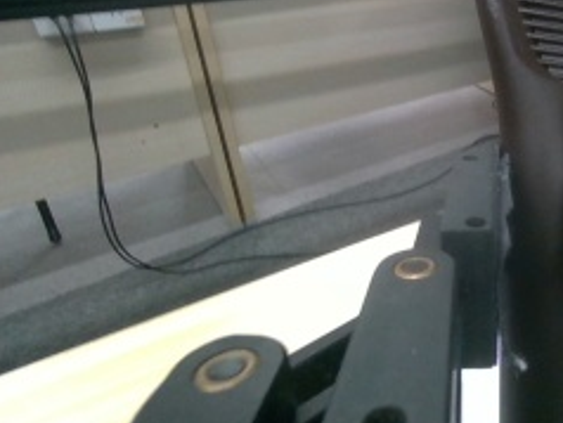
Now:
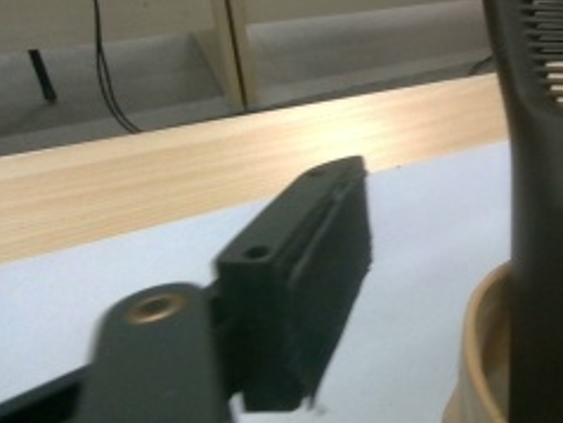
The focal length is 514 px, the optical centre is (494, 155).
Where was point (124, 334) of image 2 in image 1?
on the gripper
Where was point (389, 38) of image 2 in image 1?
[378, 135]
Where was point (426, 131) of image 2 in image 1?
hidden
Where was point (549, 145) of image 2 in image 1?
moved
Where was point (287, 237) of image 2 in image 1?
on the gripper
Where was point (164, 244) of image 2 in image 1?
out of view
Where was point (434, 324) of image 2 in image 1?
out of view
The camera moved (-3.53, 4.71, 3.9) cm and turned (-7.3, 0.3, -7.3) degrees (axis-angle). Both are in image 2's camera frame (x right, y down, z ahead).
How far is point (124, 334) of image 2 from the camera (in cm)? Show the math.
Match in image 1: it moves with the camera, so can't triangulate
Depth: about 5.8 cm
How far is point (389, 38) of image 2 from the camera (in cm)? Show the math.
Match in image 1: (378, 135)
Lens distortion: small
Without the rotation = (378, 135) rotated by (7.3, -0.3, 7.3) degrees = (381, 54)
Shift in y = 54 - 38 = 16 px
Pixels from centre = 54 - 155 = -101 px
Depth = (focal length * move down - pixels from centre * move ahead) / shift = (514 * 4.71 - (-101) * 3.9) / 16 = (2420.94 - (-393.9)) / 16 = 2814.84 / 16 = 175.9 cm
